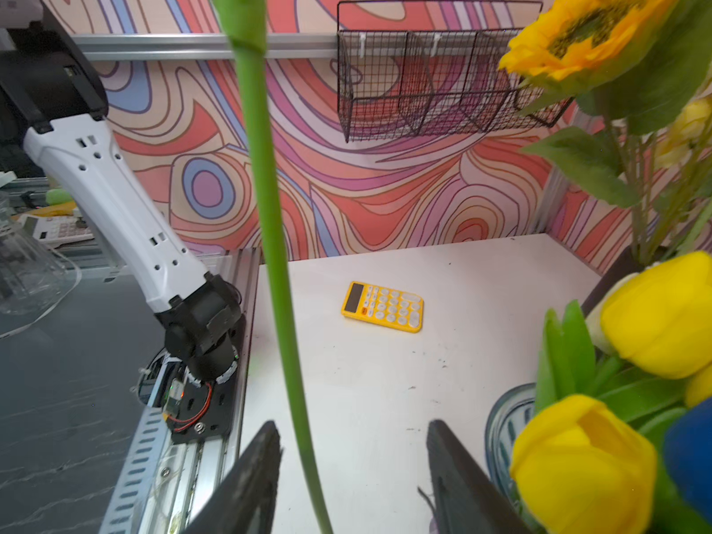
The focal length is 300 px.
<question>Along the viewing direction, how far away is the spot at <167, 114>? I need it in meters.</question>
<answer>Roughly 0.52 meters.</answer>
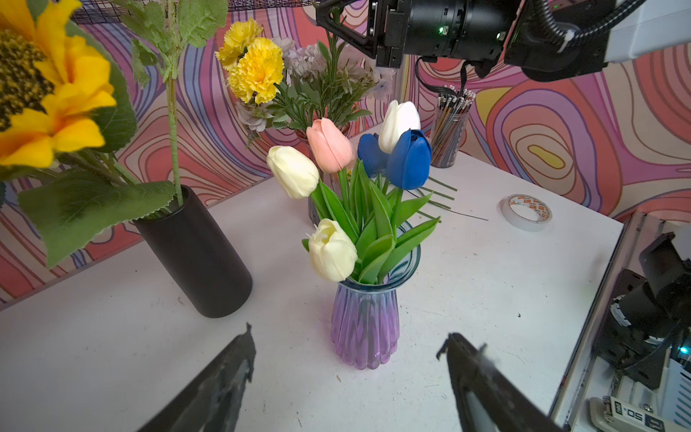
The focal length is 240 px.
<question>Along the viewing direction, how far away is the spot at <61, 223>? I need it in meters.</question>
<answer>Roughly 0.13 meters.</answer>
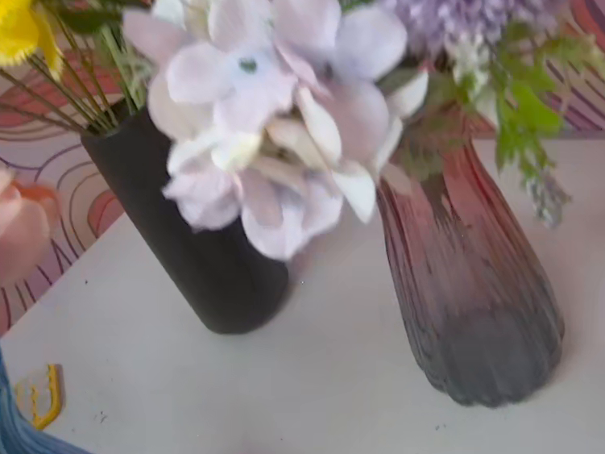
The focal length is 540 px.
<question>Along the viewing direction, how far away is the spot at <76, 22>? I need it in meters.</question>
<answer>Roughly 0.21 meters.</answer>
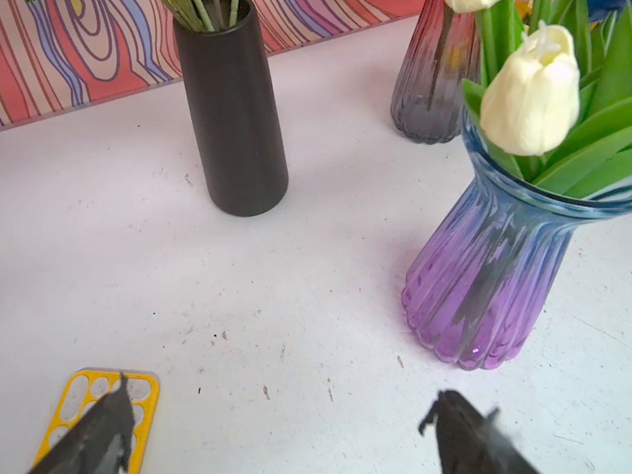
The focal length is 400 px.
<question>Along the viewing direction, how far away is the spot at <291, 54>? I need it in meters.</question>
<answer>Roughly 0.64 meters.</answer>
